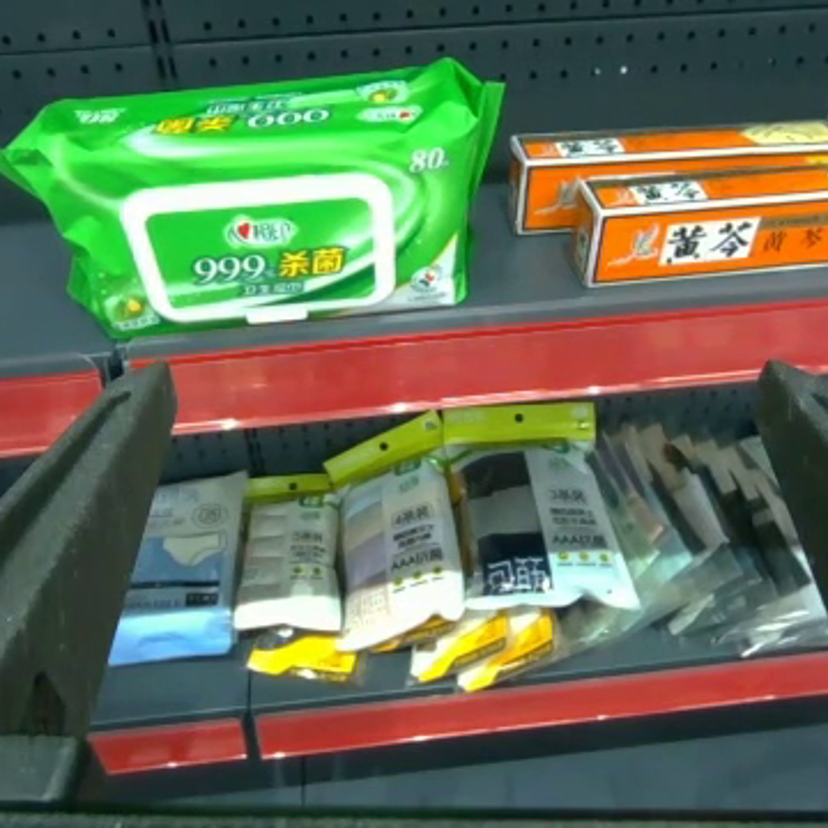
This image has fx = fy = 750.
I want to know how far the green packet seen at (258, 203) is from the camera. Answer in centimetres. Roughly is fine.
32 cm
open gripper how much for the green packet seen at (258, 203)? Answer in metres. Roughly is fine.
0.11 m
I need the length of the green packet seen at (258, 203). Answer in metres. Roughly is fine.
0.19 m
